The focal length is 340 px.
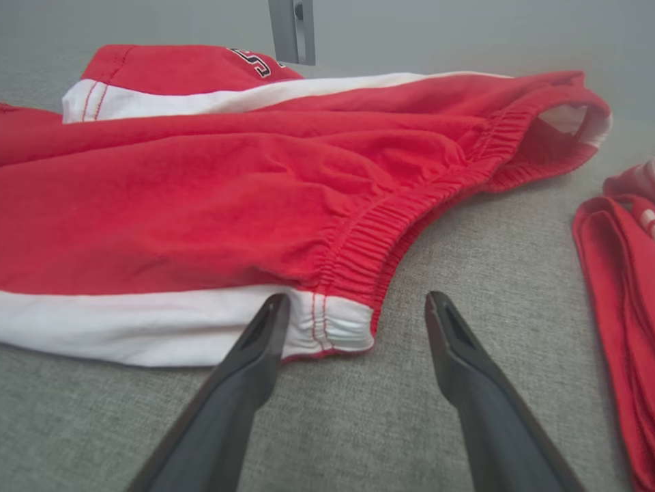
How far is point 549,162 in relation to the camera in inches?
6.47

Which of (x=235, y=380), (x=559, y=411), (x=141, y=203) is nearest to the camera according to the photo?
(x=235, y=380)

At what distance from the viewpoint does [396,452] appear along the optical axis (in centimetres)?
9.1

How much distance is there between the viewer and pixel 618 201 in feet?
0.49

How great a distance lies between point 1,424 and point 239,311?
7.8 centimetres

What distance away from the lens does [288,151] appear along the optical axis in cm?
12.6

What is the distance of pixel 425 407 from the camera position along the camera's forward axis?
0.10m

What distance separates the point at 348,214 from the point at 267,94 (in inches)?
3.46

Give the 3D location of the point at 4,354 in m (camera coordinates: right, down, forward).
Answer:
(-0.108, 0.036, 0.113)

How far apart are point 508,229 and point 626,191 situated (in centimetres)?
6.5

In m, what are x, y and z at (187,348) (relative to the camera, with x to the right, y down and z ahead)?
(-0.043, 0.032, 0.106)

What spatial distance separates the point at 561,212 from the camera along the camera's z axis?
154mm

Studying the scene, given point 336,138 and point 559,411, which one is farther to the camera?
point 336,138

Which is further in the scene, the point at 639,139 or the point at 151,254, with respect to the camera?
the point at 639,139

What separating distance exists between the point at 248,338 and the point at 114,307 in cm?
5.4

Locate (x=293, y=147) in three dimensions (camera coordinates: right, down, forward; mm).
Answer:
(-13, -37, 126)

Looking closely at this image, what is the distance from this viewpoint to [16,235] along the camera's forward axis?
0.402ft

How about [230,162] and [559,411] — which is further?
[230,162]

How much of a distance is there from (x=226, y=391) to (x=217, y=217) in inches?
2.40

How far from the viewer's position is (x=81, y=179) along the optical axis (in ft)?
0.42

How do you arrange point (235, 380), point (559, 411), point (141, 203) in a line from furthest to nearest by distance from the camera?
1. point (141, 203)
2. point (559, 411)
3. point (235, 380)

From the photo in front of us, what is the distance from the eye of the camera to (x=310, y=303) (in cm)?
9.8

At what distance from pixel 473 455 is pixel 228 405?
5.0cm
